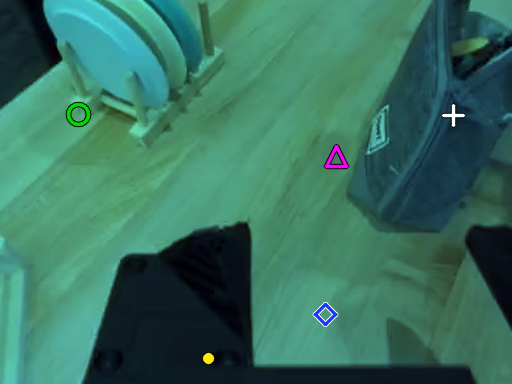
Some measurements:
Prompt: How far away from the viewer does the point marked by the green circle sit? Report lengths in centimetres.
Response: about 42.8 centimeters

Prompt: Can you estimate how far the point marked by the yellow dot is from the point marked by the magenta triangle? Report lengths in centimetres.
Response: about 31.2 centimeters

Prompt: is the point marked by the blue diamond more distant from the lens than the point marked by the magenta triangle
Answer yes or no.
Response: no

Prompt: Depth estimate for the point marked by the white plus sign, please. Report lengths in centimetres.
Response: about 31.0 centimeters

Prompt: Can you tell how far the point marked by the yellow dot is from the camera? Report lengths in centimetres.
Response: about 10.3 centimeters

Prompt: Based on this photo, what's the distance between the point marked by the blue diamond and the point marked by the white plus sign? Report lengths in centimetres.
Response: about 15.5 centimeters

